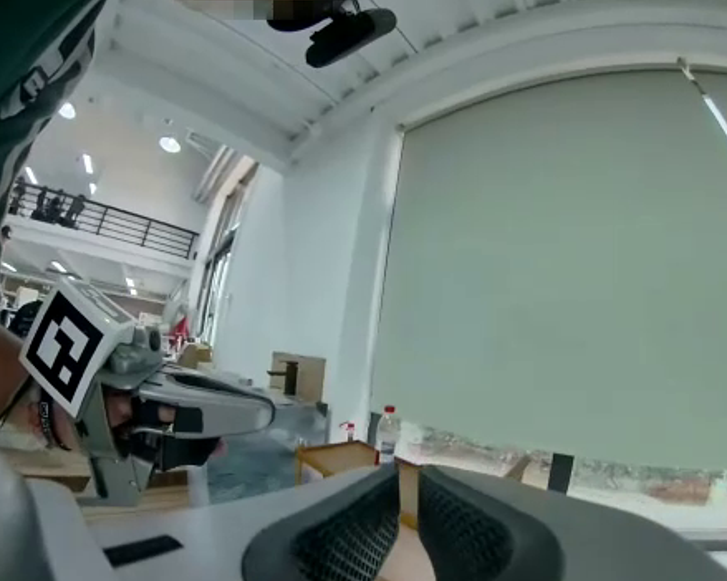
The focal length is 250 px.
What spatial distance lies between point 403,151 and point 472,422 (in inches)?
63.06

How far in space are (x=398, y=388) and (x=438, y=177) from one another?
1100 mm

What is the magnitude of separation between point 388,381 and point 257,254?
172.2 centimetres

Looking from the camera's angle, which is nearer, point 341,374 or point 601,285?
point 601,285

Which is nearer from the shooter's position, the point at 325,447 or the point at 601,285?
the point at 601,285

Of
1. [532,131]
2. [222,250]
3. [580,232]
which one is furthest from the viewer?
[222,250]

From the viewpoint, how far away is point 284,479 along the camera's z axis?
84.0cm

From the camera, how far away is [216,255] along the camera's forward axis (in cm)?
491.9

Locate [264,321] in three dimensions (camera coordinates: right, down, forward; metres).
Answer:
(-0.720, 0.210, 1.788)

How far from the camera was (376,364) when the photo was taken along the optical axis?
1211 millimetres

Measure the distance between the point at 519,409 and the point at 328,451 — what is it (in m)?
0.714

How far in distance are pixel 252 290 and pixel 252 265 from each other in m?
0.279

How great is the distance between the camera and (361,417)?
1151 mm

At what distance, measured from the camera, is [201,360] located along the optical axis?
2529mm

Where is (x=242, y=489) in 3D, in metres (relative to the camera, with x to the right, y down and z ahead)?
(-0.488, 0.708, 0.732)

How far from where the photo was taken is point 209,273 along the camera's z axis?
198.40 inches

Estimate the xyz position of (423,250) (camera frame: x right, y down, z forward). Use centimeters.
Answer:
(28.5, -19.9, 120.8)

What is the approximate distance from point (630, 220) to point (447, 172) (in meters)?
0.879

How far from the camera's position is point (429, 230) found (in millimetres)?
1214

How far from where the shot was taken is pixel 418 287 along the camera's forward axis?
116.6 cm

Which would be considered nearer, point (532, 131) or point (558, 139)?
point (558, 139)

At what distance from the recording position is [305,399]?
111.5 centimetres

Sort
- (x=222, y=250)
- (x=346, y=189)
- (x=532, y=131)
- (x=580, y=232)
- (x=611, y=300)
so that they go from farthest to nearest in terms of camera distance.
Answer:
1. (x=222, y=250)
2. (x=346, y=189)
3. (x=532, y=131)
4. (x=580, y=232)
5. (x=611, y=300)
